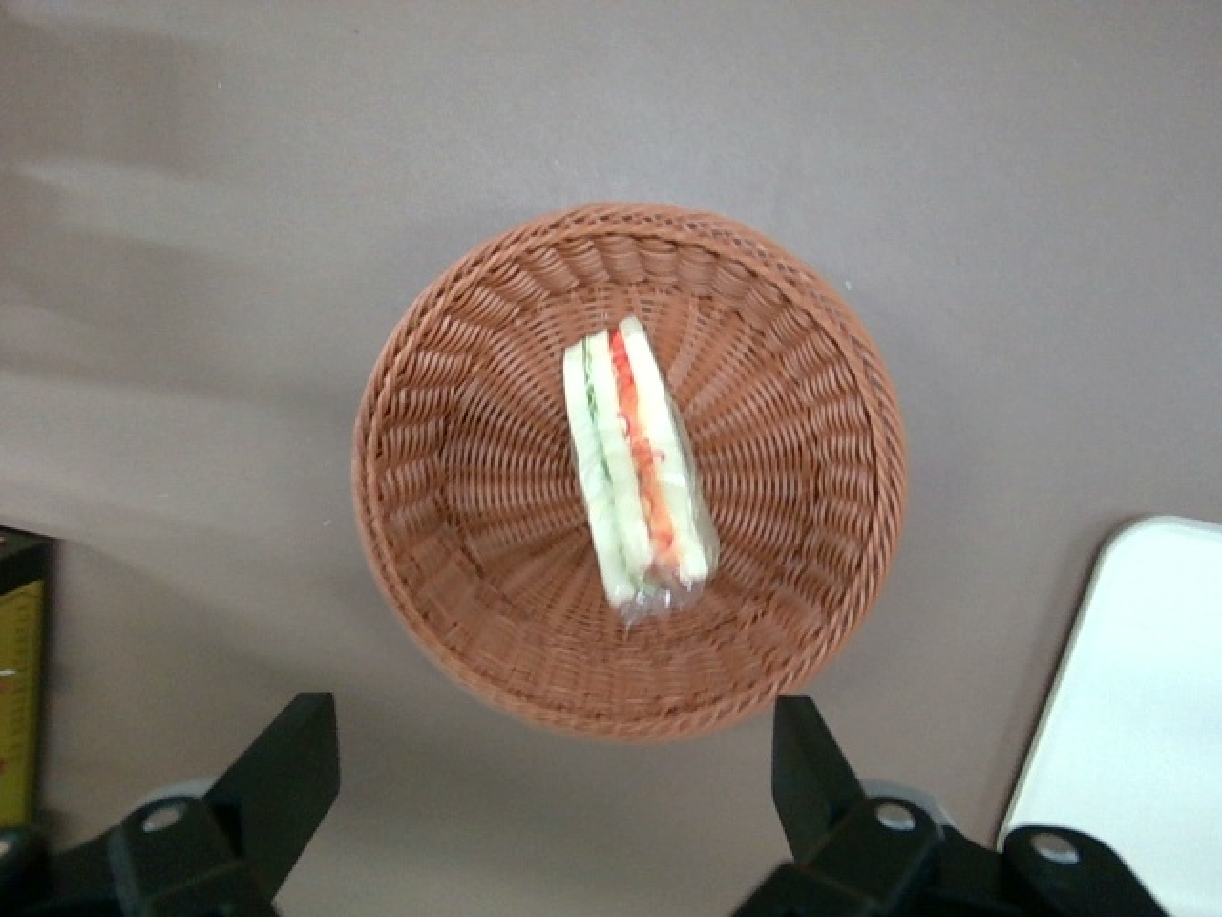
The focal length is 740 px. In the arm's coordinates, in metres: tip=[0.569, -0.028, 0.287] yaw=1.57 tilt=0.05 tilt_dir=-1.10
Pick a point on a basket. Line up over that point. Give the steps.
Basket: pixel (459, 478)
Where the gripper would land: (605, 508)
Offset right in the picture ≈ -0.092 m
Offset up in the picture ≈ -0.006 m (as if seen from straight overhead; perspective puts the point's pixel above the landing spot)
Picture right, in the arm's axes = (cos(yaw), sin(yaw)) = (cos(1.57), sin(1.57)) = (0.001, 1.000)
Picture up, in the arm's axes = (-sin(yaw), cos(yaw)) = (-1.000, 0.001)
Move = offset right × picture right + offset up × picture up = -0.092 × (0.001, 1.000) + (-0.006) × (-1.000, 0.001) = (0.006, -0.092) m
New position = tip + move = (0.569, -0.028) + (0.006, -0.092) = (0.575, -0.120) m
Length of the move = √(0.006² + (-0.092)²) = 0.092 m
Lined up before moving (within 0.02 m)? 0.092 ≥ 0.02, so no
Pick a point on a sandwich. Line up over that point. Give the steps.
Sandwich: pixel (642, 478)
Where the gripper would land: (605, 508)
Offset right in the picture ≈ 0.017 m
Offset up in the picture ≈ 0.012 m
Picture right, in the arm's axes = (cos(yaw), sin(yaw)) = (cos(1.57), sin(1.57)) = (0.001, 1.000)
Picture up, in the arm's axes = (-sin(yaw), cos(yaw)) = (-1.000, 0.001)
Move = offset right × picture right + offset up × picture up = 0.017 × (0.001, 1.000) + 0.012 × (-1.000, 0.001) = (-0.012, 0.017) m
New position = tip + move = (0.569, -0.028) + (-0.012, 0.017) = (0.557, -0.011) m
Length of the move = √((-0.012)² + 0.017²) = 0.021 m
Lined up before moving (within 0.02 m)? 0.021 ≥ 0.02, so no
